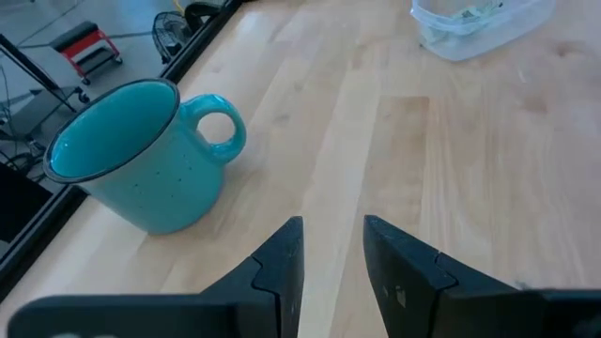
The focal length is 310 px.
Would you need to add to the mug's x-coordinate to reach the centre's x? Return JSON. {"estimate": "yes"}
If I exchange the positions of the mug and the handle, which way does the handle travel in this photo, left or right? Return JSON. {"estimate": "left"}
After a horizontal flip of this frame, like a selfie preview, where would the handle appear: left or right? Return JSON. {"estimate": "right"}
